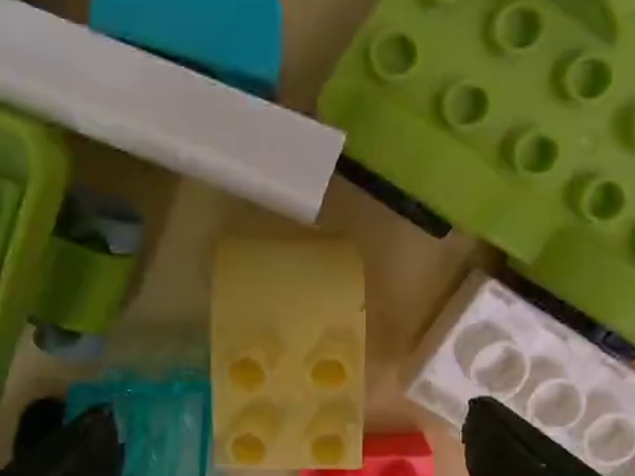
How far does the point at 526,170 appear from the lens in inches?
3.84

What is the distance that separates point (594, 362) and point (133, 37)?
4.52 inches

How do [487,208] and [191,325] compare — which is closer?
[487,208]

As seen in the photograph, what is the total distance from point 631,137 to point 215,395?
0.312 feet

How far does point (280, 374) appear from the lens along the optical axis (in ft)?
0.353

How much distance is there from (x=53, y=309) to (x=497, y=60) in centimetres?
9.9

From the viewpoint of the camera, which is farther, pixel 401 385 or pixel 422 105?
pixel 401 385

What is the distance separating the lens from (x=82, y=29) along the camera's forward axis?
77 millimetres

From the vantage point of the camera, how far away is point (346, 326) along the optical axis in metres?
0.109

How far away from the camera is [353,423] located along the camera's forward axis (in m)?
0.110

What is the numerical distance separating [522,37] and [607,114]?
2.2 cm

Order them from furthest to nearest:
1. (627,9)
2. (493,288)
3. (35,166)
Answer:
(493,288)
(627,9)
(35,166)

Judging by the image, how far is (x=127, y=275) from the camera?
0.109m

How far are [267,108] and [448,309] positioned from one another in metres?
0.070

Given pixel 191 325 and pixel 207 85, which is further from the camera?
pixel 191 325

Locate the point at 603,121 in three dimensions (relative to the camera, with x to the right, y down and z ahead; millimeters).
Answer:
(53, -22, 98)

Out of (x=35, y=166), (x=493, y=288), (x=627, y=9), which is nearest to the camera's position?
(x=35, y=166)

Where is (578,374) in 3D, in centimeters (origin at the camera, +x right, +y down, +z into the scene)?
(5.8, 3.1, 11.8)

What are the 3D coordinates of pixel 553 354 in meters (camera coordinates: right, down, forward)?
(0.052, 0.026, 0.117)

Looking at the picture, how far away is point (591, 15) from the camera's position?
0.093 meters

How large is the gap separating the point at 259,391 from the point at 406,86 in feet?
0.220

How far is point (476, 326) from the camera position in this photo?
0.385 feet

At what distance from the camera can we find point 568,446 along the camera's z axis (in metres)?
0.123
